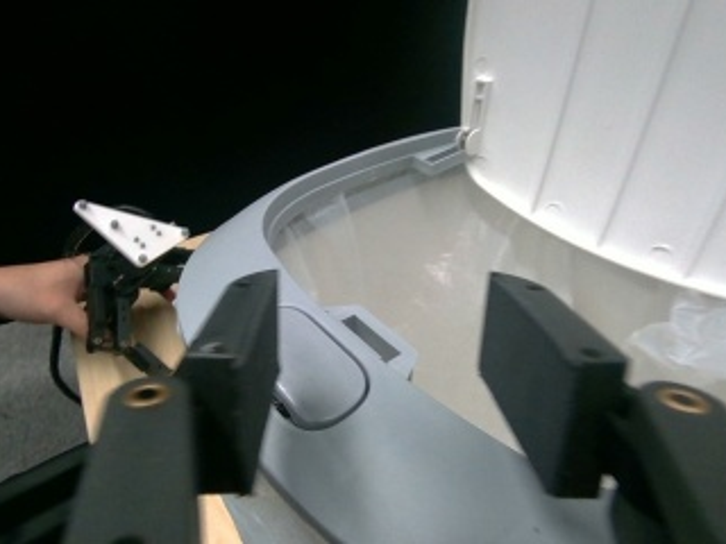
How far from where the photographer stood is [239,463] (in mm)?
71

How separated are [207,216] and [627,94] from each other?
0.64 metres

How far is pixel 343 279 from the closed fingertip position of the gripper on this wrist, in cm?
11.5

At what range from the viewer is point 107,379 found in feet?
1.44

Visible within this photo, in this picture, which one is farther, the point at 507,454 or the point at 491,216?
the point at 491,216

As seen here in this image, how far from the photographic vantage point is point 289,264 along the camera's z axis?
0.644 ft

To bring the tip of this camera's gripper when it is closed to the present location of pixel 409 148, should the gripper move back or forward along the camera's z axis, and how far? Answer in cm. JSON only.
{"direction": "forward", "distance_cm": 11.6}

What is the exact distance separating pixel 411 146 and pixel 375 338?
123 mm

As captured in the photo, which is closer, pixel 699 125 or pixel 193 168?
pixel 699 125

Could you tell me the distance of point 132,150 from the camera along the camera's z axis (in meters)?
0.64

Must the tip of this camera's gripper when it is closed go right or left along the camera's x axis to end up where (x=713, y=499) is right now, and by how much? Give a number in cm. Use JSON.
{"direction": "right", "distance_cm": 3.2}

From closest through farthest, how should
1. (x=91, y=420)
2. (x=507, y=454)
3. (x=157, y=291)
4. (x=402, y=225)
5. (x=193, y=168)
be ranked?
(x=507, y=454) < (x=402, y=225) < (x=91, y=420) < (x=157, y=291) < (x=193, y=168)

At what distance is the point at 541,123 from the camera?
214mm

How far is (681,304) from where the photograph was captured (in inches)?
7.56

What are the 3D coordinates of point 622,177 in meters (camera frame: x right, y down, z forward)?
(0.100, -0.036, 0.197)

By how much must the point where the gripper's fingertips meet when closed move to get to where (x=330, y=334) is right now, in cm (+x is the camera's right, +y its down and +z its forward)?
(-1.0, 0.9, 1.3)

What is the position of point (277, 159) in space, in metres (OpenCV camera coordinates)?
(-0.130, -0.171, 0.745)

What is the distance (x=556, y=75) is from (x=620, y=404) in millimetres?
172

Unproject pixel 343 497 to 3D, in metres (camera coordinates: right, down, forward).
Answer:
(-0.004, 0.044, 0.096)

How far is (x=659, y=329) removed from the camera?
7.73 inches

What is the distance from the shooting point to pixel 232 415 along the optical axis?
0.07 metres

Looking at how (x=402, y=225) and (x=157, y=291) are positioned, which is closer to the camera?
(x=402, y=225)

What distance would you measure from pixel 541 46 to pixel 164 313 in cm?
43.5

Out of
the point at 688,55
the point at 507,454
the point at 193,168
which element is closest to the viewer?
the point at 507,454

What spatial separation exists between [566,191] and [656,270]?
0.05m

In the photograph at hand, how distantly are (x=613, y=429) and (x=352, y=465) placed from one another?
0.05 metres

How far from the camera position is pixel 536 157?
0.22 meters
